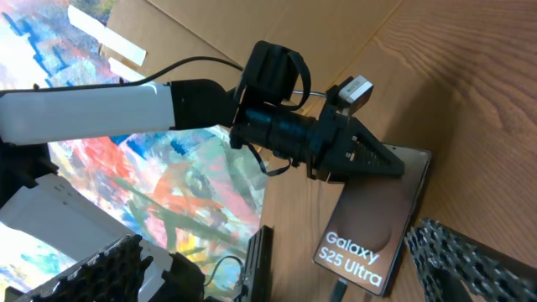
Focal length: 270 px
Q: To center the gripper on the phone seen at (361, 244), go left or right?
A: right
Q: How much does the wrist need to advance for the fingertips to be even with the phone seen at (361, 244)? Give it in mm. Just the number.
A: 148
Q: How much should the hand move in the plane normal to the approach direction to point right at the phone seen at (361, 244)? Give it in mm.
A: right 100, down 139
